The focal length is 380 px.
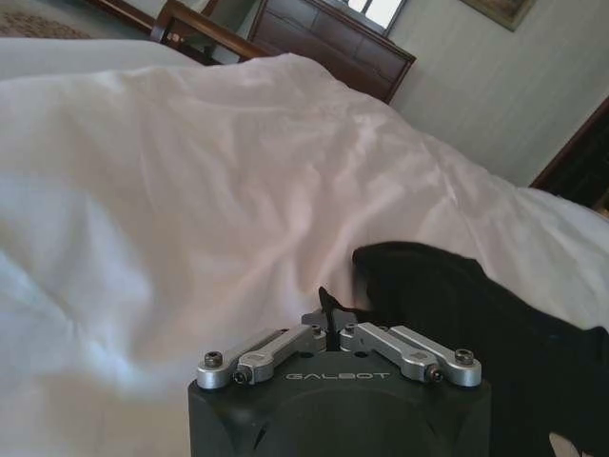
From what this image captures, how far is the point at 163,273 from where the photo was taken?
0.200m

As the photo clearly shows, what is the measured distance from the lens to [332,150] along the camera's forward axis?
0.555 m

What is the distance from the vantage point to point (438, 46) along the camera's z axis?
3.032m

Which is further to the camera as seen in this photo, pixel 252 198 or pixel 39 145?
pixel 252 198

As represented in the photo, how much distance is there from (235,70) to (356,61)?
7.689 ft

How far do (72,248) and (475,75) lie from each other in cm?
354.4

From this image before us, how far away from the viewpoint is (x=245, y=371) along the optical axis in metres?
0.130

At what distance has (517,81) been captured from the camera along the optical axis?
307.3cm

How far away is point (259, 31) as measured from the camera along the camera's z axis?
269.7 cm

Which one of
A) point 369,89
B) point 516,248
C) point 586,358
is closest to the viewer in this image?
point 586,358

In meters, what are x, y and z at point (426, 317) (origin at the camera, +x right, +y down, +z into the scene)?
(0.093, 0.065, 0.290)

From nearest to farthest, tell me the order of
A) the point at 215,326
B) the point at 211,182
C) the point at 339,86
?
the point at 215,326 → the point at 211,182 → the point at 339,86

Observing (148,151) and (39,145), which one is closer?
(39,145)

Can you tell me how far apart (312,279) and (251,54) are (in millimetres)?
1371

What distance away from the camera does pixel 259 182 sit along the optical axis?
1.155 ft

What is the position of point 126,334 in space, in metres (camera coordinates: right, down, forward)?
(-0.081, 0.046, 0.169)

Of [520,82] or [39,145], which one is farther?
[520,82]

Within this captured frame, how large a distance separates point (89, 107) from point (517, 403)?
1.176ft

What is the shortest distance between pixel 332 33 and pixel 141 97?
270.4 cm

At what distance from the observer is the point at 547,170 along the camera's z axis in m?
3.250

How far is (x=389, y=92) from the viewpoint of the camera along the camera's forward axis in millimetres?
2781

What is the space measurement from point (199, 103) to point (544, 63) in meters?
3.519

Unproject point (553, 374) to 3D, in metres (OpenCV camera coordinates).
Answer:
(0.212, 0.121, 0.319)
